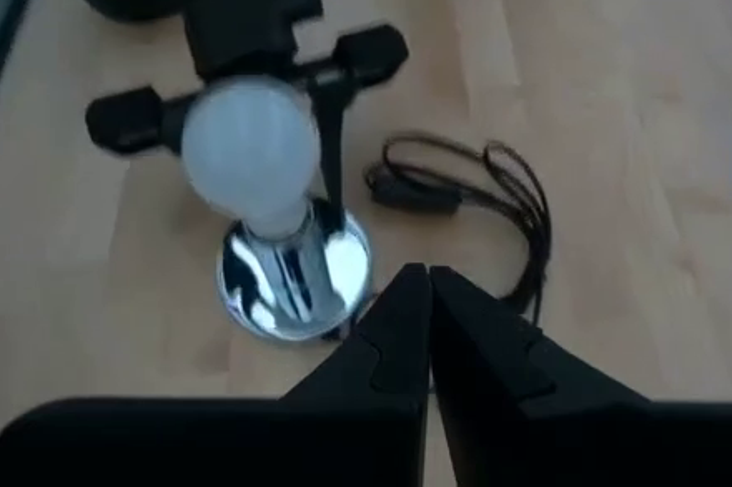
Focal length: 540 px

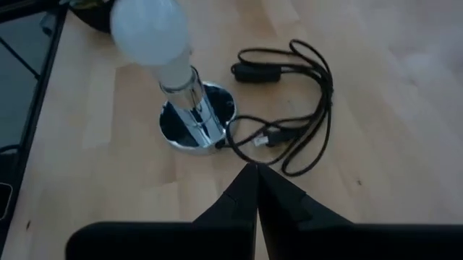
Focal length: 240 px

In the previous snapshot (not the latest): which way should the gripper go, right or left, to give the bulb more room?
right
